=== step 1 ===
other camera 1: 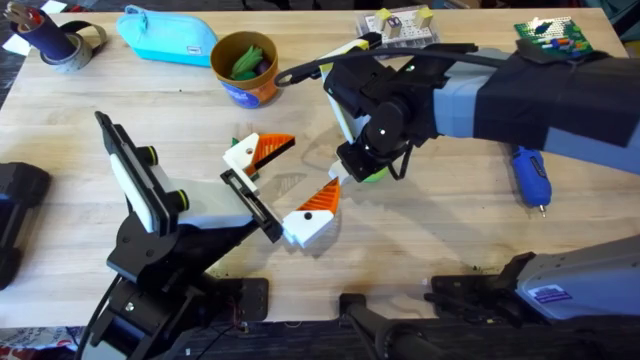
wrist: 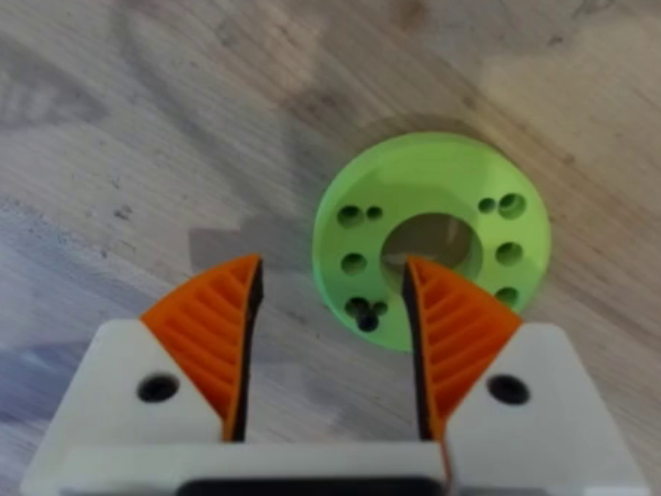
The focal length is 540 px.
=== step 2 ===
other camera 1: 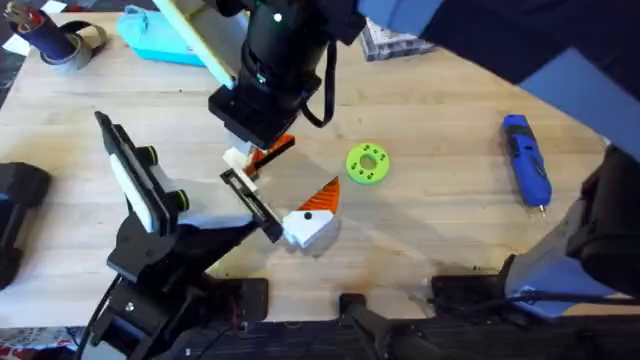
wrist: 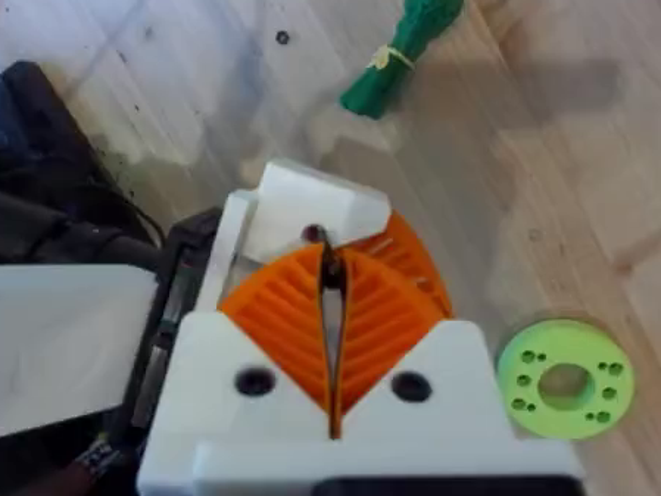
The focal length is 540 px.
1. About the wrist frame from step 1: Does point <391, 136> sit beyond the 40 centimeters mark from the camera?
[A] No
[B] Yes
A
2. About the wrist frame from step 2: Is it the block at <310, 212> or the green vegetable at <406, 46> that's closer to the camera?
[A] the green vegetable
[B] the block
B
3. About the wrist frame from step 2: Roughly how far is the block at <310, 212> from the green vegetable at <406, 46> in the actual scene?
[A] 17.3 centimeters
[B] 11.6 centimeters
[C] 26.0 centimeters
A
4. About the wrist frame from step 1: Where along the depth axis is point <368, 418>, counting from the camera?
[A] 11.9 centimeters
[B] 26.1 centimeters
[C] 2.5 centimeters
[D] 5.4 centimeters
B
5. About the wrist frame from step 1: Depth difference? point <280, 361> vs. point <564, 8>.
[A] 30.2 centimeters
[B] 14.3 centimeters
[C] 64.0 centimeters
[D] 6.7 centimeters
D
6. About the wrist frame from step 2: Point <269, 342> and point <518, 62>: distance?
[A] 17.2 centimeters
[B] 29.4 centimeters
B
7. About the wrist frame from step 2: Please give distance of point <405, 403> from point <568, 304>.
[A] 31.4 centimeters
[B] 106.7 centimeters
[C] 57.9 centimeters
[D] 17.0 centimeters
A
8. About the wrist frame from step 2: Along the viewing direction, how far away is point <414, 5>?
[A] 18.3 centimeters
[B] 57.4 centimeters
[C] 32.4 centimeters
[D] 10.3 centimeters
C
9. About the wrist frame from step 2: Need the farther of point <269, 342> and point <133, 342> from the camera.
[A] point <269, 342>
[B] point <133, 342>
B
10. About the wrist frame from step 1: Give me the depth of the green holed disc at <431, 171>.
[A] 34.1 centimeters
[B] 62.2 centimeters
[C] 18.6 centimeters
C
